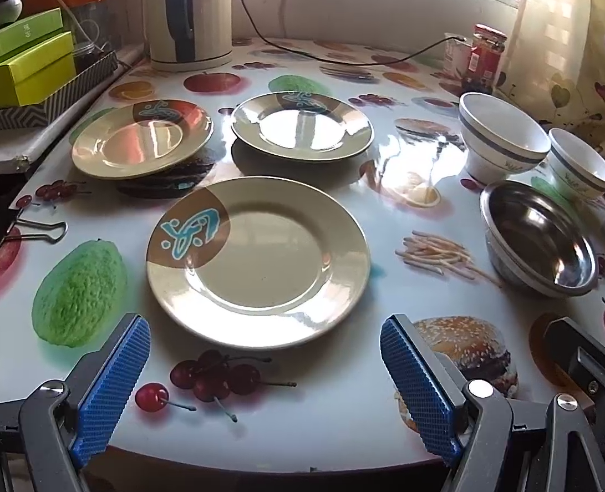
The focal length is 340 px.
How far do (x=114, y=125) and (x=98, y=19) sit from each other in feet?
1.248

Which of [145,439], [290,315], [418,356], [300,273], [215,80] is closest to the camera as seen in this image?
[418,356]

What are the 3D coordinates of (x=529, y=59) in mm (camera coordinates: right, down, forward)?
(527, -398, 552)

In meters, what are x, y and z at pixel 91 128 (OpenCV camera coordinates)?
(-0.225, -0.126, 0.301)

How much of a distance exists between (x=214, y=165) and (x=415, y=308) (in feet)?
0.694

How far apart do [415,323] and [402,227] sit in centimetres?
8.9

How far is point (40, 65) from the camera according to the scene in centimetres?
32.5

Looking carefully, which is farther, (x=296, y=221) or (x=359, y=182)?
(x=359, y=182)

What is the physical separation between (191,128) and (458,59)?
55.0 cm

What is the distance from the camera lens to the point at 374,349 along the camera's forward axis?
7.72 inches

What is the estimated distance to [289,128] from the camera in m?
0.343

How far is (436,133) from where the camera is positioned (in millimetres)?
396

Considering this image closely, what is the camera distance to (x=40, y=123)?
0.336 meters

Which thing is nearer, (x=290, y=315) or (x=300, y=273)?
(x=290, y=315)

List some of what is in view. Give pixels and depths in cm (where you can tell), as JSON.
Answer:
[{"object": "smaller", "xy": [580, 169]}, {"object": "steel bowl", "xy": [538, 247], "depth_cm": 26.5}, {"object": "kettle", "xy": [190, 0]}, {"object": "red jar", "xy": [486, 52], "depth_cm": 47.3}, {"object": "table", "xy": [319, 410], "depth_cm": 16.8}, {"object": "larger", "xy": [502, 144], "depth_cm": 26.7}]

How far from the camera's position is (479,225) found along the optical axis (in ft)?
0.932

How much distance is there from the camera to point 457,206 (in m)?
0.299

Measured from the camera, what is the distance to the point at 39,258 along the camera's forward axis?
0.206m
